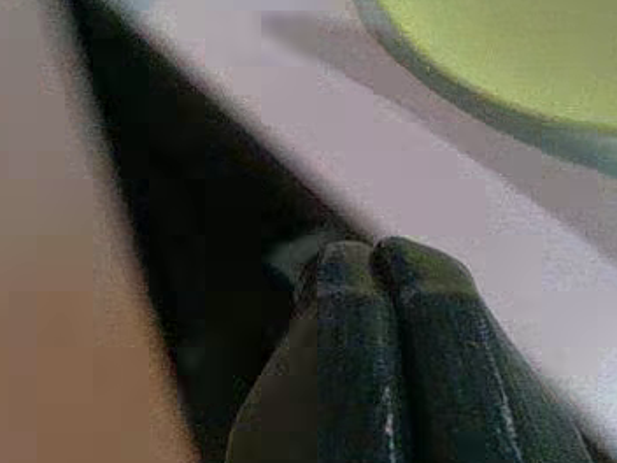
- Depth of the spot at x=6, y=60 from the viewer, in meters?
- I'd estimate 0.193 m.
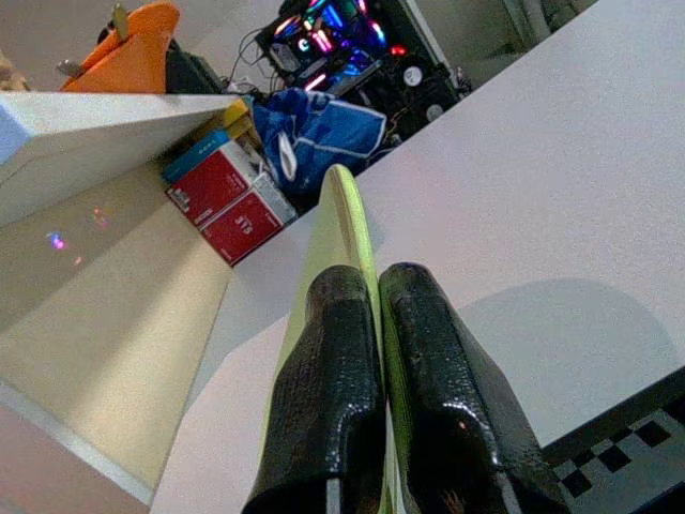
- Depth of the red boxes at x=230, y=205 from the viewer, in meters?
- I'd estimate 0.920 m.
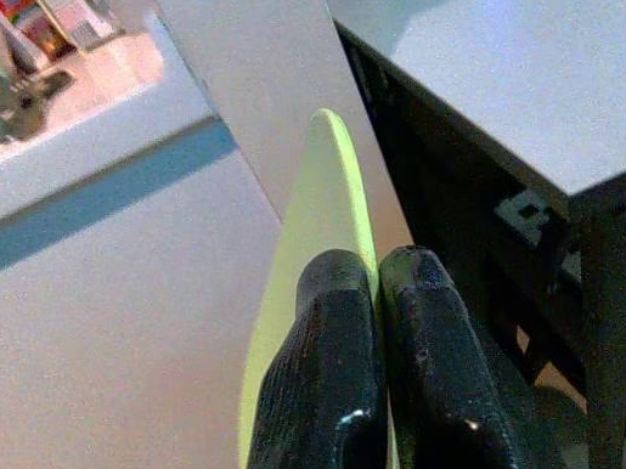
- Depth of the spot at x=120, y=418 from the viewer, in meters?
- I'd estimate 0.500 m.
